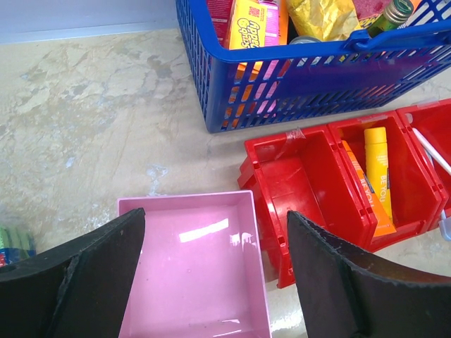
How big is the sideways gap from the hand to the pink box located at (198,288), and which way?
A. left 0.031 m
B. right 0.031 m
A
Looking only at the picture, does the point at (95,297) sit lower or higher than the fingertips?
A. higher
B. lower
B
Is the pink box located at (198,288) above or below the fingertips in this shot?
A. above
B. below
B
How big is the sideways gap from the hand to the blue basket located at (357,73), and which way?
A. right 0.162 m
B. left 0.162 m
A
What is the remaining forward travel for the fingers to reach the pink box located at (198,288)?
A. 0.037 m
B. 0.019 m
A
